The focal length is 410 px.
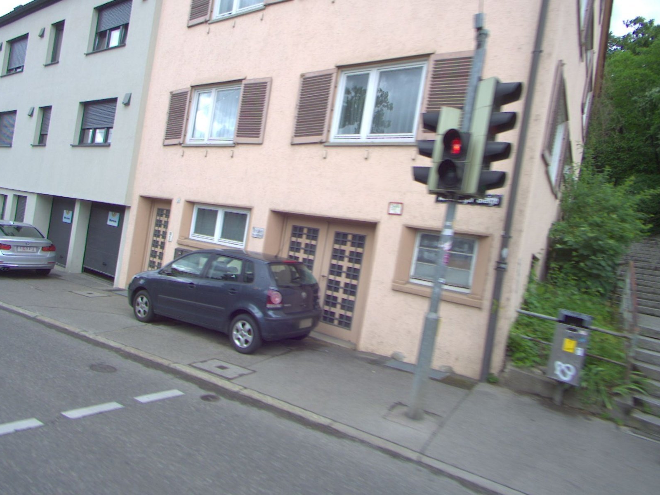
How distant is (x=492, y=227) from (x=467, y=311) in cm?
124

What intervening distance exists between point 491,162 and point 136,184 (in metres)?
9.64

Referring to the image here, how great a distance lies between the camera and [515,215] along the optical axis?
19.3ft

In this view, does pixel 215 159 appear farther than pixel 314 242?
Yes

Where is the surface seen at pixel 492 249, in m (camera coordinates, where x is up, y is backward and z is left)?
(-0.03, -6.05, -2.35)

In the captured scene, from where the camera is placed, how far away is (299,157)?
26.4 feet

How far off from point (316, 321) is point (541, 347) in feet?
11.1

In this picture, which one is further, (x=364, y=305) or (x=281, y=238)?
(x=281, y=238)

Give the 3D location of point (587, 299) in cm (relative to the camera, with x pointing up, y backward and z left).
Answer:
(-91, -763, -465)

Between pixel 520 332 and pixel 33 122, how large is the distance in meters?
16.9

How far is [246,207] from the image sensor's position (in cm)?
887

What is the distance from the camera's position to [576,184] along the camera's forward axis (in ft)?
34.0

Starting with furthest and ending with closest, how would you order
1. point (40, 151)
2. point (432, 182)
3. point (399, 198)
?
1. point (40, 151)
2. point (399, 198)
3. point (432, 182)

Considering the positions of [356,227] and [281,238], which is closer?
[356,227]

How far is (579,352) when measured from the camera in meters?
5.08

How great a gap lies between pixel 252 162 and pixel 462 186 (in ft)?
18.4

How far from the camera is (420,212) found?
21.9 feet

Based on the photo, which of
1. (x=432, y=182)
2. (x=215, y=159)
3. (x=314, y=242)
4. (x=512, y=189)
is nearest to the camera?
(x=432, y=182)

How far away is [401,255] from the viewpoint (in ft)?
22.2

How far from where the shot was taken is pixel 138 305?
24.1 ft

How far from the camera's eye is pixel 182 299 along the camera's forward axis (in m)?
6.71

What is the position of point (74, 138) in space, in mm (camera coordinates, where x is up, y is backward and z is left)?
(3363, -12725, 8226)

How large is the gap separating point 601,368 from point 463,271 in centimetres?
208
